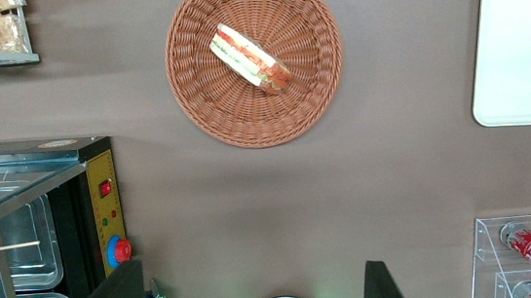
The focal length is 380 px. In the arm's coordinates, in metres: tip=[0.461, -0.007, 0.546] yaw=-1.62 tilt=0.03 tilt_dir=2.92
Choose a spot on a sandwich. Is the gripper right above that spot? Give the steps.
Sandwich: at (251, 59)
Going straight down, the gripper lands at: (278, 117)
Error right in the image ~ -0.037 m
Error up in the image ~ 0.100 m
Image right, in the arm's axes = (cos(yaw), sin(yaw)) = (cos(-1.62), sin(-1.62)) = (-0.049, -0.999)
Image up, in the arm's axes = (-sin(yaw), cos(yaw)) = (0.999, -0.049)
Move = error right * image right + error up * image up = -0.037 * (-0.049, -0.999) + 0.100 * (0.999, -0.049) = (0.102, 0.032) m
Target = tip + move = (0.461, -0.007) + (0.102, 0.032) = (0.563, 0.025) m
Length of the move = sqrt(0.102**2 + 0.032**2) = 0.107 m
Lined up (within 0.02 m)? 0.107 >= 0.02, so no
